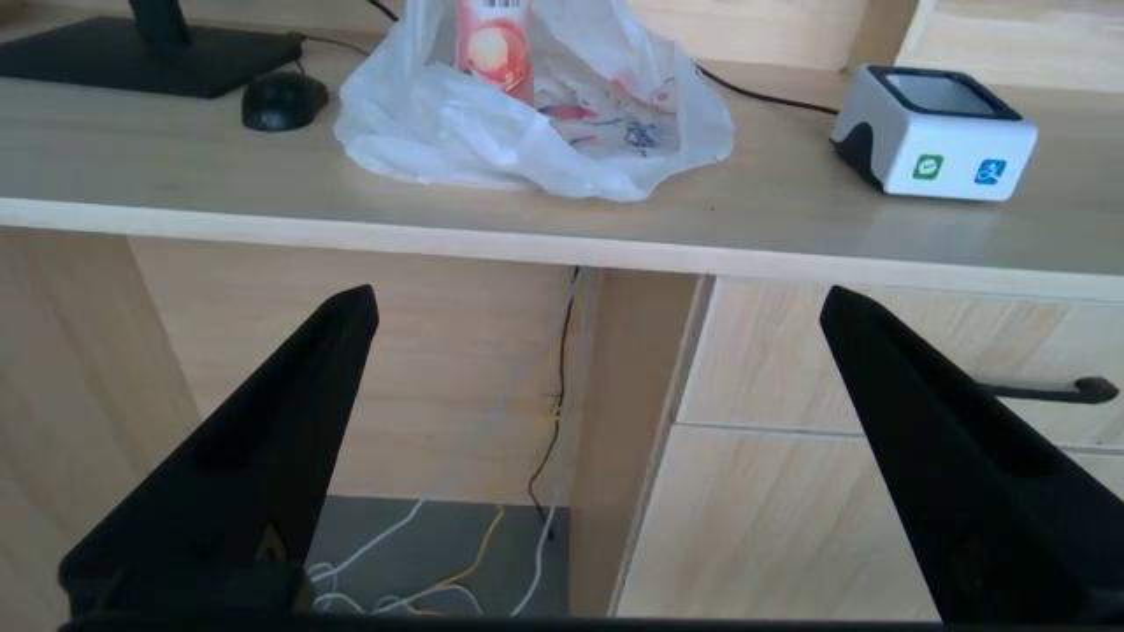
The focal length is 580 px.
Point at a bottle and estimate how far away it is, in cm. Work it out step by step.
Pixel: (494, 43)
Opposite edges: (457, 53), (531, 53)
Span in pixels = 531 - 457 = 74 px
True span ≈ 5.5 cm
Depth = focal length * true span / span in pixels = 580 * 5.5 / 74 = 43.1 cm
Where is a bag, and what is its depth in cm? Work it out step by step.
Pixel: (626, 123)
Opposite edges: (341, 100), (722, 100)
Span in pixels = 722 - 341 = 381 px
True span ≈ 30.2 cm
Depth = focal length * true span / span in pixels = 580 * 30.2 / 381 = 46.0 cm
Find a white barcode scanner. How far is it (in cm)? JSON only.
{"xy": [931, 137], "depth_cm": 40.5}
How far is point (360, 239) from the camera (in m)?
0.345
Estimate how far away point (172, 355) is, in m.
1.029
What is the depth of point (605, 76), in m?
0.548
